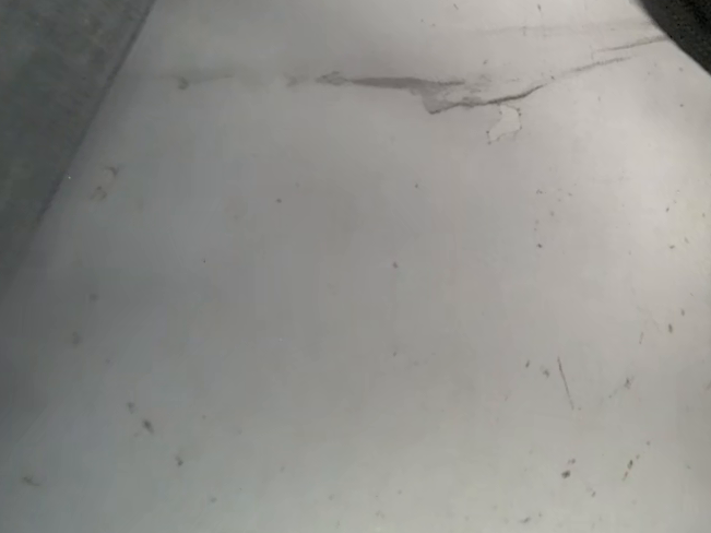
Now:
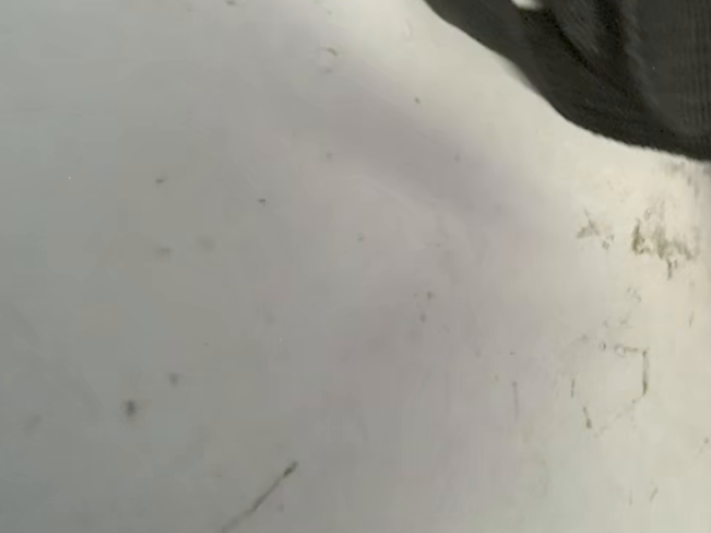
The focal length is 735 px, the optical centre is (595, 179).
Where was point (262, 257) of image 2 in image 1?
[709, 247]
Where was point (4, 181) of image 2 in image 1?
[621, 219]
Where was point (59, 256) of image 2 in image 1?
[642, 255]
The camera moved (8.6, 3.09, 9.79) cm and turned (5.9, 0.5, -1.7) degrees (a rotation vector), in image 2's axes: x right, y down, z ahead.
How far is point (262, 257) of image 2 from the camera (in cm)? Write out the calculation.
In image 1: (709, 247)
Lens distortion: small
Without the rotation = (709, 247) rotated by (-5.9, -0.5, 1.7) degrees = (701, 328)
Shift in x = 701 - 262 = 439 px
Pixels from centre = 701 - 595 = 106 px
Depth = (focal length * move right - pixels from centre * move ahead) / shift = (735 * 8.6 - 106 * 9.79) / 439 = (6321 - 1037.74) / 439 = 5283.26 / 439 = 12.0 cm
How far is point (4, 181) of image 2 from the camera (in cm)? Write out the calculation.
In image 1: (621, 219)
Lens distortion: small
Without the rotation = (621, 219) rotated by (-5.9, -0.5, 1.7) degrees = (612, 296)
Shift in x = 612 - 4 = 608 px
Pixels from centre = 612 - 595 = 17 px
Depth = (focal length * move right - pixels from centre * move ahead) / shift = (735 * 8.6 - 17 * 9.79) / 608 = (6321 - 166.43) / 608 = 6154.57 / 608 = 10.1 cm
